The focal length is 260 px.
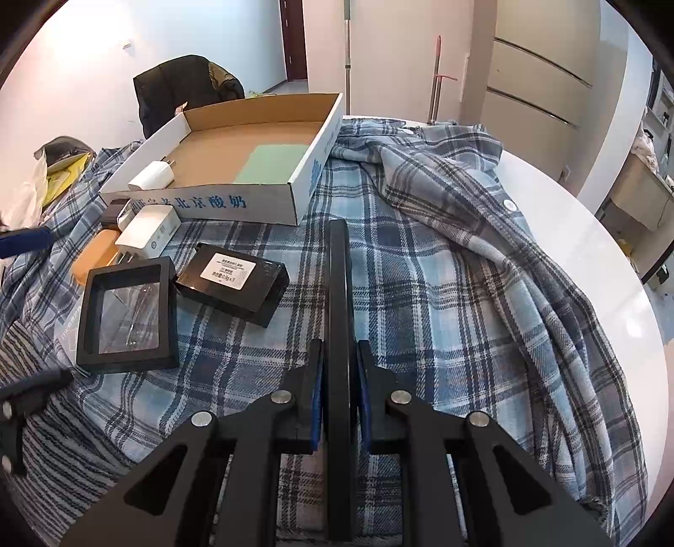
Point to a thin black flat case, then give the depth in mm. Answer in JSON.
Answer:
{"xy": [338, 269], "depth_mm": 123}

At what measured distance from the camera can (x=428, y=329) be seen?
12.7 centimetres

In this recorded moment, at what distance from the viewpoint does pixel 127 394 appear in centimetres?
10.8

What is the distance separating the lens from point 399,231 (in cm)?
17.6

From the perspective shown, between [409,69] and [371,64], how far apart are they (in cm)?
21.2

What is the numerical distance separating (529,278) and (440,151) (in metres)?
0.179

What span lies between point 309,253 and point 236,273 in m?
0.050

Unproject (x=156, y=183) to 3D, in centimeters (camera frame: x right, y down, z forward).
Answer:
(-18.7, -10.2, 20.8)

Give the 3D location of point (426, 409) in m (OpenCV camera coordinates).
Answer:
(0.028, 0.041, 0.071)

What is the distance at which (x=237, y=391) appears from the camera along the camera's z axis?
11.6 cm

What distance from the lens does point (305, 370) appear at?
0.095 metres

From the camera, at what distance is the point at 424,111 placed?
1.231m

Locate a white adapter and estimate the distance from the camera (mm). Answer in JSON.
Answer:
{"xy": [148, 232], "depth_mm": 161}

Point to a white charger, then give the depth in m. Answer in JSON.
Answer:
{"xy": [153, 177], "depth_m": 0.203}

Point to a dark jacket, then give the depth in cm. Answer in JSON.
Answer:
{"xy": [185, 88], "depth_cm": 90.7}

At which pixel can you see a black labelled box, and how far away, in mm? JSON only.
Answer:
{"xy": [234, 282], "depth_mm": 135}

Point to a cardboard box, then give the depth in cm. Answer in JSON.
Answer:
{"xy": [236, 202], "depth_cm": 16.9}

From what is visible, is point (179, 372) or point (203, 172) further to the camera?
point (203, 172)

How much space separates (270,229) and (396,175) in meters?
0.102

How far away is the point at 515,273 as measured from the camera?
0.386 feet

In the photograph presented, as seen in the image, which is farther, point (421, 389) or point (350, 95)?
point (350, 95)

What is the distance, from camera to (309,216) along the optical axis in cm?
18.6

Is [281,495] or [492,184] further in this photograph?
[492,184]
